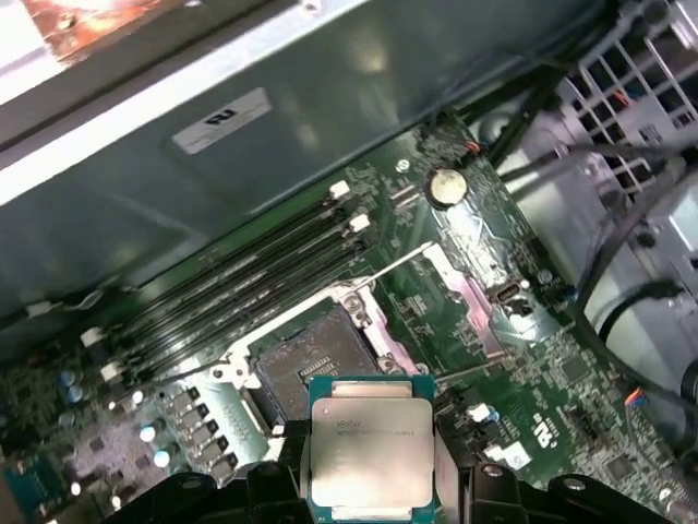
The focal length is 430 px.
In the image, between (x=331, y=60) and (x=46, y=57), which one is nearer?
(x=331, y=60)

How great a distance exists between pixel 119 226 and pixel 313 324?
109 mm

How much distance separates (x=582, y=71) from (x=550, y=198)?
0.07 m

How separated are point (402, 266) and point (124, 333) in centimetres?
15.4

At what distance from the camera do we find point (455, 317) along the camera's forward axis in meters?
0.24

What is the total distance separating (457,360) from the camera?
0.778 ft

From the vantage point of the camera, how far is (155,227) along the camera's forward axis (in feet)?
0.59

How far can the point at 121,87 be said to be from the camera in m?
0.09

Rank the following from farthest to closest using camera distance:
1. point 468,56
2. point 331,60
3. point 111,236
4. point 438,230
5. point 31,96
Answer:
point 438,230 → point 468,56 → point 111,236 → point 331,60 → point 31,96

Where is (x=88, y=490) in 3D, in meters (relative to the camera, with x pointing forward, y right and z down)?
(0.226, -0.137, 0.119)

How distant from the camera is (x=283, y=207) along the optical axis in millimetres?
242

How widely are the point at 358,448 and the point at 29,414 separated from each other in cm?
19.3

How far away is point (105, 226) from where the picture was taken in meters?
0.15

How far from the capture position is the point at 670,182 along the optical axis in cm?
17.3

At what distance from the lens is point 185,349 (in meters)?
0.23

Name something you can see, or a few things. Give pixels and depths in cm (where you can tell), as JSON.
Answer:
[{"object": "cpu cover", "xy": [454, 276], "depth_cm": 24.0}, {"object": "thin wire lever", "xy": [395, 262]}]

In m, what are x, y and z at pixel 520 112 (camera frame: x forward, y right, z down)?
(0.256, 0.104, -0.091)

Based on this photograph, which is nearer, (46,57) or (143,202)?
(143,202)
